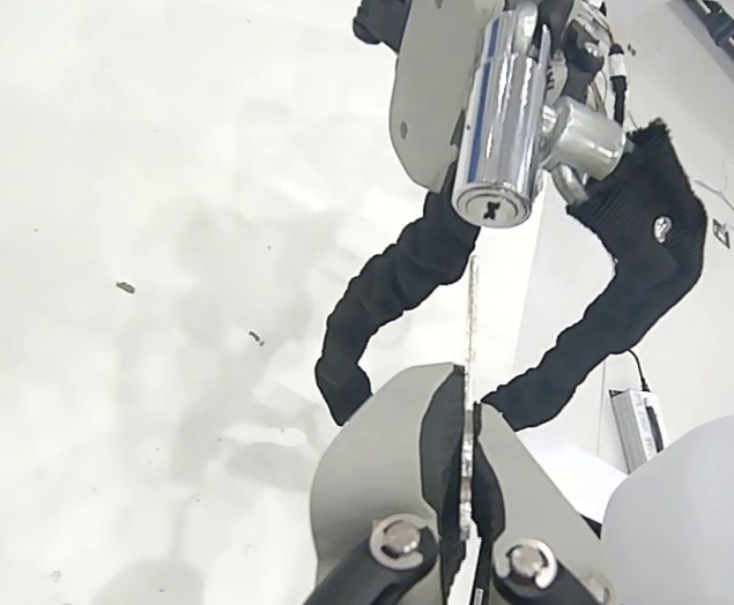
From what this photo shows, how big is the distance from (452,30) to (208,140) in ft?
1.105

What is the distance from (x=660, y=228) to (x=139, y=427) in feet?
0.966

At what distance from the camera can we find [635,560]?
1.340 ft

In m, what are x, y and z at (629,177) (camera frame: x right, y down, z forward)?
(0.067, -0.033, 0.141)

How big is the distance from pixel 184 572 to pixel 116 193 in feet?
0.808

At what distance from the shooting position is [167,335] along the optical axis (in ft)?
1.205

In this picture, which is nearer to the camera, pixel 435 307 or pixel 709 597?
pixel 709 597

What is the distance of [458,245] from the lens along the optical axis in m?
0.205

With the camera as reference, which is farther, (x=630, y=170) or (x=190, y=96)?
(x=190, y=96)

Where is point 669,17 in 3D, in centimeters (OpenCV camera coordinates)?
(182.3, -174.2, 339.8)

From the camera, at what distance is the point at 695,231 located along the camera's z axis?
140 millimetres

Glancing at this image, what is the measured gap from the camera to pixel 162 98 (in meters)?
0.465

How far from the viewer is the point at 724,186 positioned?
2665mm

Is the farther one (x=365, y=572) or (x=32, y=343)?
(x=32, y=343)

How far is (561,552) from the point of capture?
0.265ft

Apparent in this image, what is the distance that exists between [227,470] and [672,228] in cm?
28.4

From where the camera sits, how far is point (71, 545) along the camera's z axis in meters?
0.284

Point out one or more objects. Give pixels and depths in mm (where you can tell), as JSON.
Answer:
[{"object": "lock", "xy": [498, 134], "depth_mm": 124}, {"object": "keyhole", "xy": [492, 207], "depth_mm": 125}, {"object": "key", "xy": [472, 320]}]
